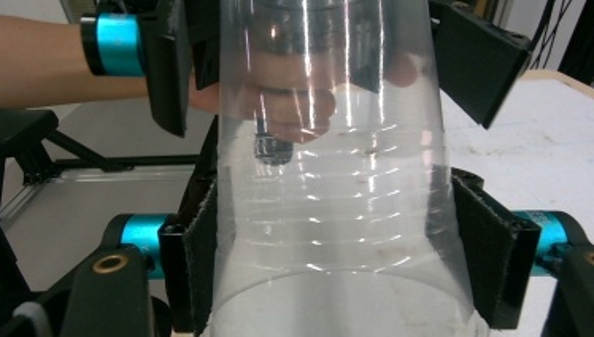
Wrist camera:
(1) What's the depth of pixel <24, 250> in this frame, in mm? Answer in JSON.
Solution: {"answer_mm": 1220}
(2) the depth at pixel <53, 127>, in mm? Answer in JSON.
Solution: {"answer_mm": 448}
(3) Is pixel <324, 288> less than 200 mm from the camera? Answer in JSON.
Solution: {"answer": true}
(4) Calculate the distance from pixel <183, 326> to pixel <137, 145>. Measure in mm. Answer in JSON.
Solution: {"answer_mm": 1944}
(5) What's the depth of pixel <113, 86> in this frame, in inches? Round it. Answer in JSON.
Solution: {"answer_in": 11}
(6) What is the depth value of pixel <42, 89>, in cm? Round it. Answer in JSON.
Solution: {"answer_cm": 30}
